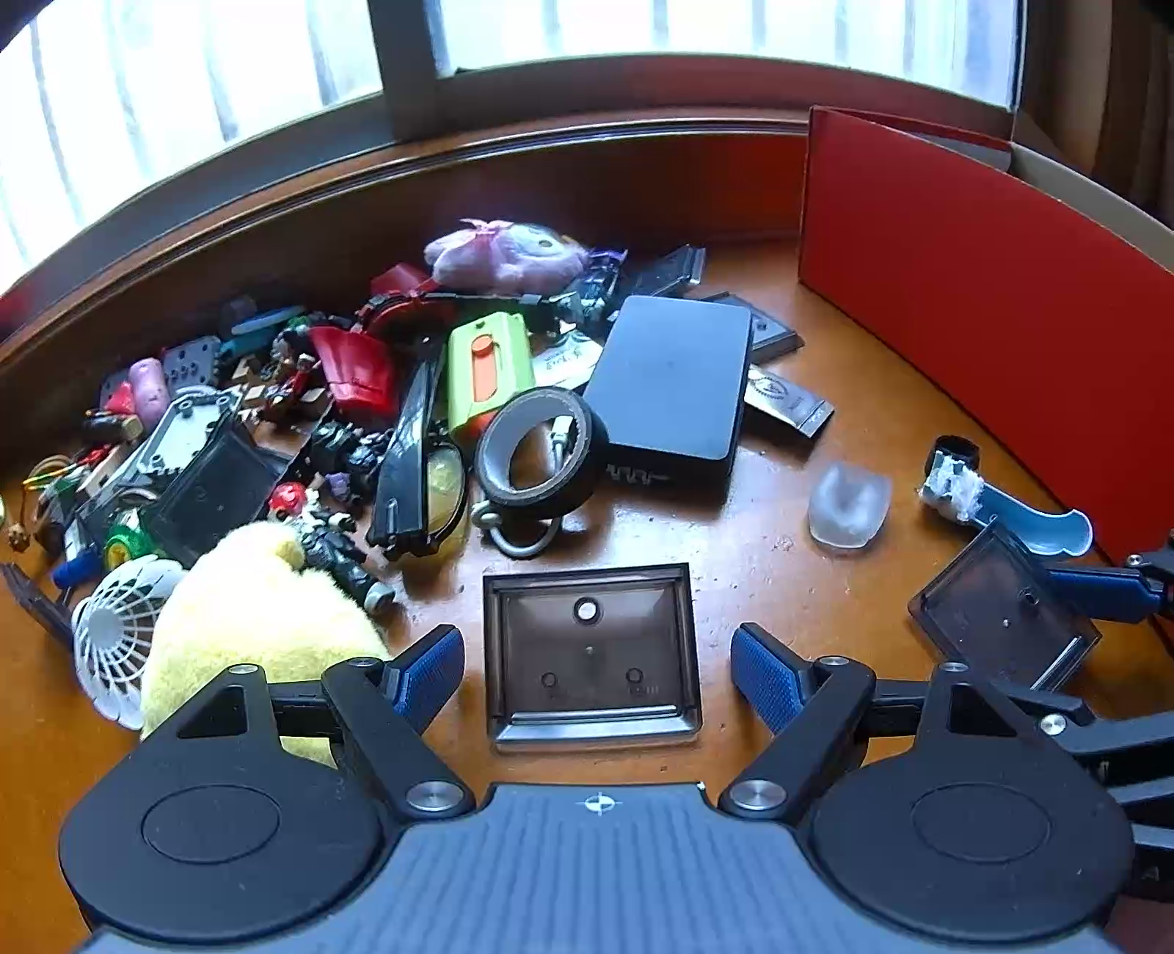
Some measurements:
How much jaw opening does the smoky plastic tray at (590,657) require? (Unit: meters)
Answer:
0.062m wide.
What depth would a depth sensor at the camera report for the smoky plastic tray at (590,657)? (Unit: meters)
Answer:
Somewhere near 0.155m.
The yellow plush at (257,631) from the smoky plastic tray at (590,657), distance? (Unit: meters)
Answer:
Best guess: 0.096m.
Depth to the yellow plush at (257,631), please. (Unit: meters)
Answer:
Approximately 0.127m.
